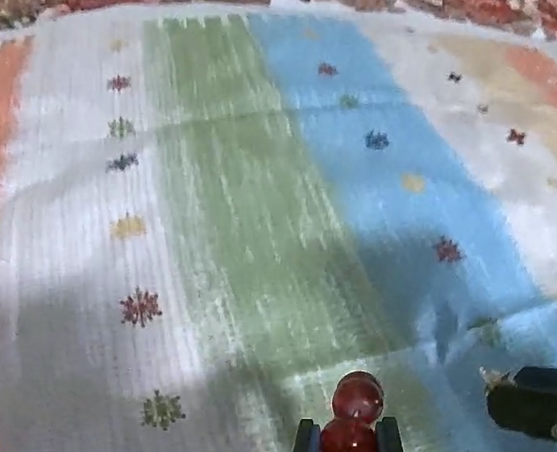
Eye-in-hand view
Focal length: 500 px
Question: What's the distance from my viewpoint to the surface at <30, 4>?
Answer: About 49.9cm.

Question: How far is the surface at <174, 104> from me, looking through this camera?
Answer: 38.3cm.

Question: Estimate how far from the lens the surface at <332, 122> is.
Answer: It's about 39.0cm away.

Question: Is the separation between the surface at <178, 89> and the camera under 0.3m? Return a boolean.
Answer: False

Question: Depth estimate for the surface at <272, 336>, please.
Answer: The depth is 25.3cm.

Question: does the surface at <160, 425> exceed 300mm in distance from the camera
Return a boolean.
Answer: False

